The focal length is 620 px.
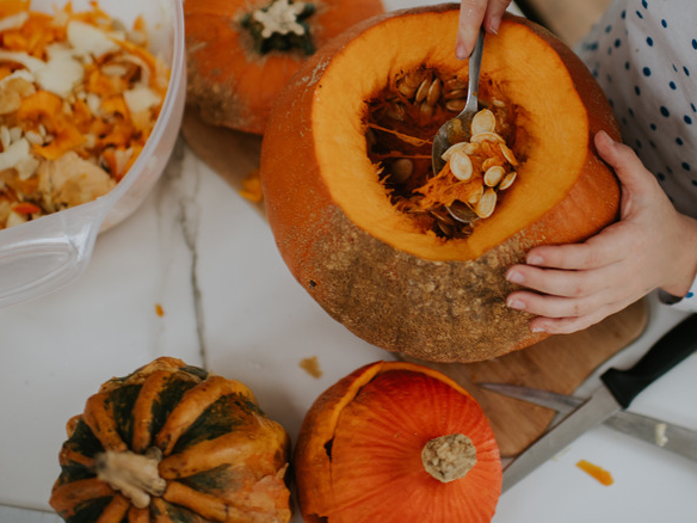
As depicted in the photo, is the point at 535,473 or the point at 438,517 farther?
the point at 535,473

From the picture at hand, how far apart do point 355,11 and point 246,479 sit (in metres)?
0.57

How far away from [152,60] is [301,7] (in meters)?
0.20

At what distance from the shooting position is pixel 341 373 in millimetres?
760

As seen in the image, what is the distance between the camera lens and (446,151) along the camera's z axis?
1.92 ft

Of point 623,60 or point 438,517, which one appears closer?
point 438,517

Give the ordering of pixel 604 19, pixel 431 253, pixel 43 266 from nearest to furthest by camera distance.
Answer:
pixel 431 253
pixel 43 266
pixel 604 19

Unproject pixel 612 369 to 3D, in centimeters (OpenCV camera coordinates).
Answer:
(31, 12, 73)

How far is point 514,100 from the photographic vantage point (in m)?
0.59

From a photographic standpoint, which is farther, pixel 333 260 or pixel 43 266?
pixel 43 266

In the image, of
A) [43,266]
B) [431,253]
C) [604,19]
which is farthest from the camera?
[604,19]

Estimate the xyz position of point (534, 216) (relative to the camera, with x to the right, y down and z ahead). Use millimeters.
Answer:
(157, -38, 532)

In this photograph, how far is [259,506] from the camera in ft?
1.90

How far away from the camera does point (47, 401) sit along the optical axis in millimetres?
739

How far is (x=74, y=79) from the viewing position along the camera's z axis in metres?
0.75

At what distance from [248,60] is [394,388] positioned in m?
0.44

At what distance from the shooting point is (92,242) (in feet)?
2.18

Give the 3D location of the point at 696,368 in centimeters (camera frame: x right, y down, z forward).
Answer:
(42, 13, 77)

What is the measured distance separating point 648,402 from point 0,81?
0.86 meters

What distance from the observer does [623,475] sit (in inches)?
29.1

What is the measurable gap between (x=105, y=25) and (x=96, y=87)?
0.34 feet

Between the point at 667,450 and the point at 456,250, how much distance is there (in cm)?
41

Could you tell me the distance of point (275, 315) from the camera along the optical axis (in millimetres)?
774
